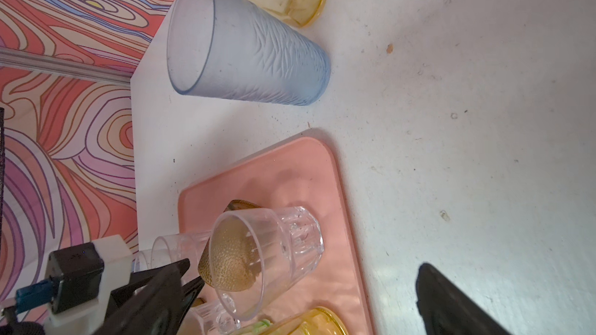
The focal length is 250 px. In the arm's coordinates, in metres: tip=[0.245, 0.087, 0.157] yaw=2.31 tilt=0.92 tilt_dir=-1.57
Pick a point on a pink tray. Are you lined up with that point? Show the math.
Pink tray: pixel (290, 177)
Going straight down, the gripper lands at: (416, 217)
Gap right in the image ≈ -0.139 m
Gap up in the image ≈ 0.026 m
Image right, in the arm's axes = (cos(yaw), sin(yaw)) = (cos(2.31), sin(2.31)) = (-0.674, 0.739)
Image up, in the arm's axes = (-sin(yaw), cos(yaw)) = (-0.739, -0.674)
Move = gap right * image right + gap up * image up = -0.139 * (-0.674, 0.739) + 0.026 * (-0.739, -0.674) = (0.074, -0.120) m
Goal = tip + move = (0.245, 0.087) + (0.074, -0.120) = (0.319, -0.033) m
Length of the move = sqrt(0.074^2 + (-0.120)^2) = 0.141 m
Lined up (within 0.02 m)? 0.141 >= 0.02, so no
